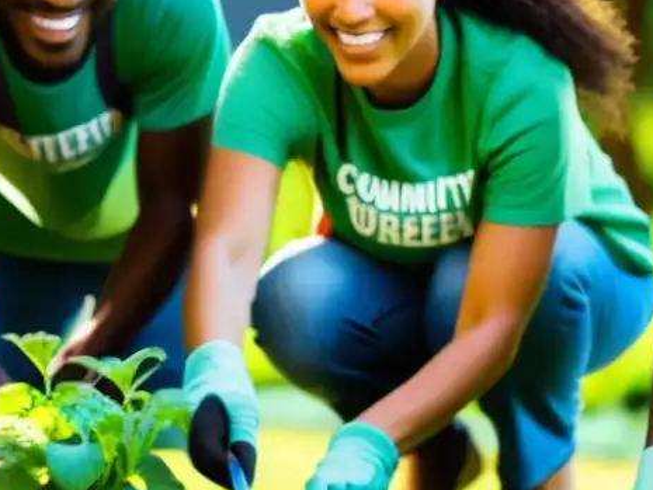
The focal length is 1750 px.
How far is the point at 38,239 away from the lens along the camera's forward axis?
3.37 meters

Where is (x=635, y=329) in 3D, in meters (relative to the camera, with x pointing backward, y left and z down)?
(-3.14, -0.55, 0.15)

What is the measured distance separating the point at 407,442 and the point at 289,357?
48 cm

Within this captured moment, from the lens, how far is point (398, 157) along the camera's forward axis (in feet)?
8.72

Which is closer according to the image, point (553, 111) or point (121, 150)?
point (553, 111)

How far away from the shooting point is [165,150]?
2928 millimetres

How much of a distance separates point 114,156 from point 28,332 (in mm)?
559

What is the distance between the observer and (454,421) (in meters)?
3.13

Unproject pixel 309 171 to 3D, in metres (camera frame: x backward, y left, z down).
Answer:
(-2.90, 0.03, -0.12)

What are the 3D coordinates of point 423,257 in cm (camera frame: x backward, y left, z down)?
(-288, -16, 2)

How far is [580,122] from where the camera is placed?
2804 mm

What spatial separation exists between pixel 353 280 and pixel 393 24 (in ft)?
1.74

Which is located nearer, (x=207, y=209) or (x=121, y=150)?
(x=207, y=209)

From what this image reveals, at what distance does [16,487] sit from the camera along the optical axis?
212 centimetres

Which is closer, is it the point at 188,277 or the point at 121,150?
the point at 188,277

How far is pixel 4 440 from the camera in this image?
2110 mm

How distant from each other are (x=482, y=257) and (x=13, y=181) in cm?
101

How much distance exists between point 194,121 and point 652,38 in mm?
6236

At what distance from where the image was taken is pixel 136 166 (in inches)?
118

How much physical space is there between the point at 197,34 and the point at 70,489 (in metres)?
1.06

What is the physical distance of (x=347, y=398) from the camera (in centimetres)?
300
